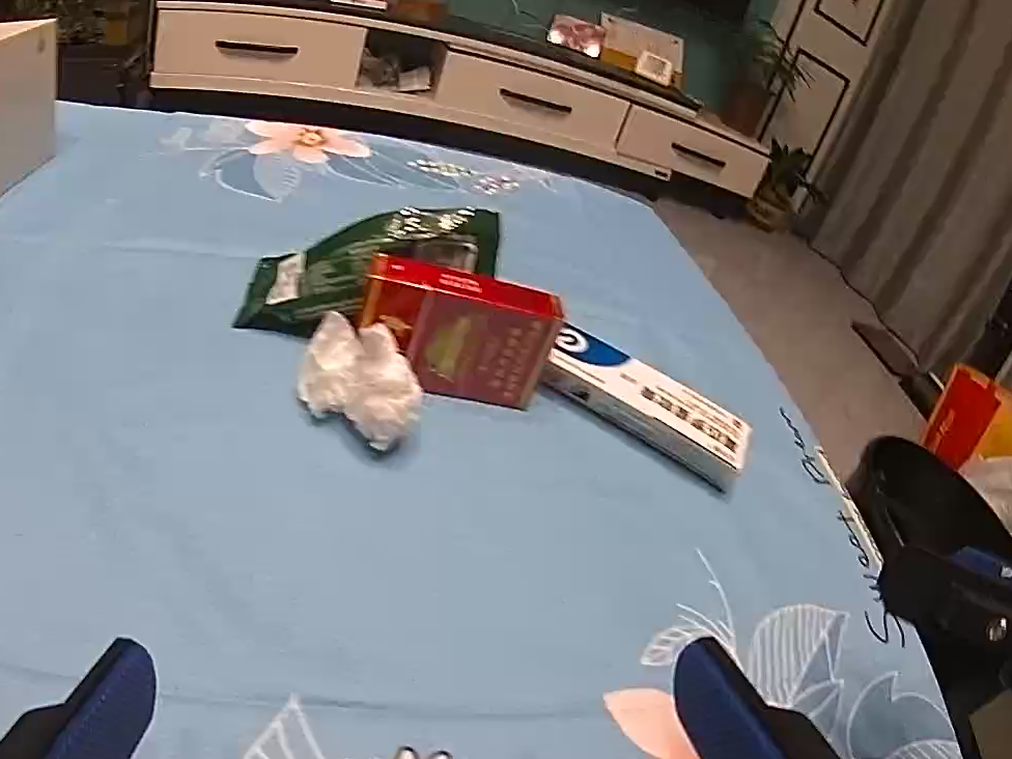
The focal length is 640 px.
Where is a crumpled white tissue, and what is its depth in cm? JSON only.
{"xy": [359, 378], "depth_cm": 25.6}
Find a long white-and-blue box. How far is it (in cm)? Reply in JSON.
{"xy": [650, 400], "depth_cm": 30.6}
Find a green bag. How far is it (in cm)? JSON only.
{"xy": [370, 265], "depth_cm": 26.8}
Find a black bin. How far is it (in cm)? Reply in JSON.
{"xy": [926, 505], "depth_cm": 41.7}
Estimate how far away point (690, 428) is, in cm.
29.9
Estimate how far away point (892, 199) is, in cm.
182.7
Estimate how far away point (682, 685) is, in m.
0.10
